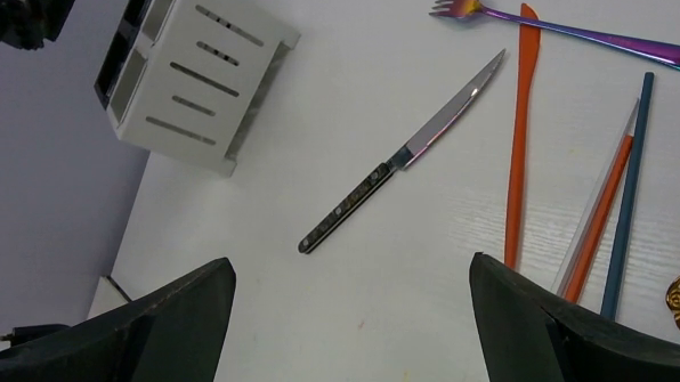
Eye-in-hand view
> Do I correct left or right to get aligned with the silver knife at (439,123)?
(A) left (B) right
(B) right
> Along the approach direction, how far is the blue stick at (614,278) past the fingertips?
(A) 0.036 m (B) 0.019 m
(A) 0.036 m
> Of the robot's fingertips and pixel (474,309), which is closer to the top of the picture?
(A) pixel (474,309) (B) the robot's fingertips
(B) the robot's fingertips
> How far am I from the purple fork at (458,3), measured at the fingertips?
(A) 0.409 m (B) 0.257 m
(B) 0.257 m
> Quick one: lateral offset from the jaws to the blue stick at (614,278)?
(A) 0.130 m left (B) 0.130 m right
(B) 0.130 m right
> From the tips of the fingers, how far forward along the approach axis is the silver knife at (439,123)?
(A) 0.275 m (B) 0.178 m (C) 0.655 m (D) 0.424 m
(B) 0.178 m
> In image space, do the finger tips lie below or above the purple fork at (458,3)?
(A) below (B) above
(A) below
